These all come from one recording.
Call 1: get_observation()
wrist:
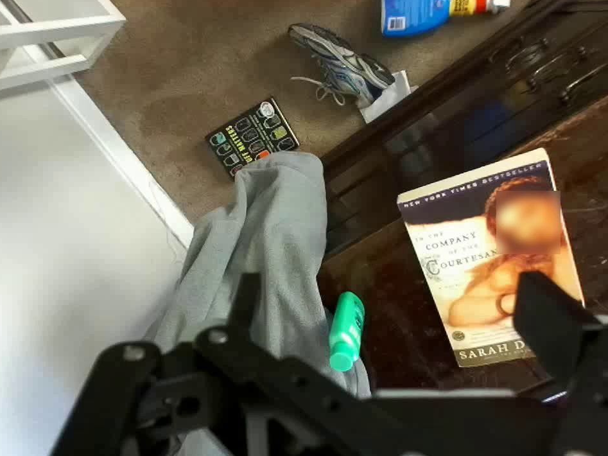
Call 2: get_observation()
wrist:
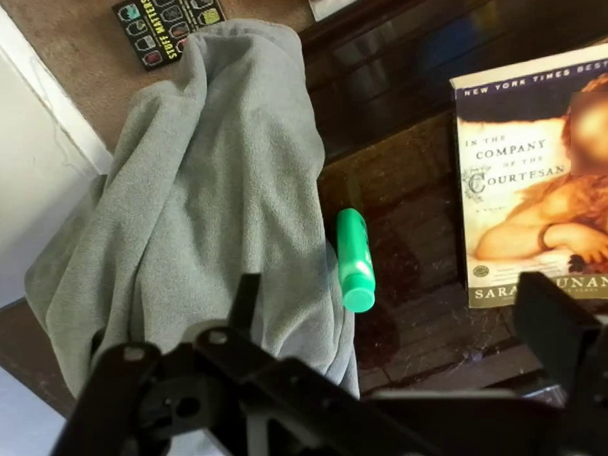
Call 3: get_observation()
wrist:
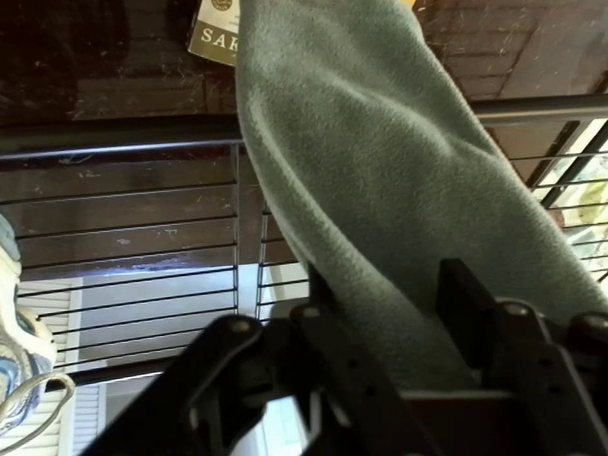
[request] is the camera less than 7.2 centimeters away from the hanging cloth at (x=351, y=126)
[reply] No
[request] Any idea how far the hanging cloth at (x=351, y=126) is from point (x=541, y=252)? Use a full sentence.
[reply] Measured in 3D, the distance from the hanging cloth at (x=351, y=126) to point (x=541, y=252) is 7.8 centimeters.
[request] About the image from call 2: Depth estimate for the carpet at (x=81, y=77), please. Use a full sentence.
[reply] From the lens, the carpet at (x=81, y=77) is about 99.4 centimeters away.
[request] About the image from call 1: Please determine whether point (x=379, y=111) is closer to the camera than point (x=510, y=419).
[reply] No
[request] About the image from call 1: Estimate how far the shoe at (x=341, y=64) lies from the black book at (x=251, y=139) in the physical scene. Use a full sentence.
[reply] Measured in 3D, the distance from the black book at (x=251, y=139) to the shoe at (x=341, y=64) is 28.4 centimeters.
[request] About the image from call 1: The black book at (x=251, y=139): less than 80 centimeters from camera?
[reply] No
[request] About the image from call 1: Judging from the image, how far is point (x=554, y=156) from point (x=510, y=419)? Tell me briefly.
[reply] distance from point (x=554, y=156) to point (x=510, y=419) is roughly 39.0 centimeters
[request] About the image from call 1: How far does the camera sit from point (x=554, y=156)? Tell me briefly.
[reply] In camera coordinates, point (x=554, y=156) has a depth of 41.9 centimeters.
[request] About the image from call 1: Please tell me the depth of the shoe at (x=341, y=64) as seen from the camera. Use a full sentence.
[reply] The shoe at (x=341, y=64) has a depth from the camera of 102.9 centimeters.
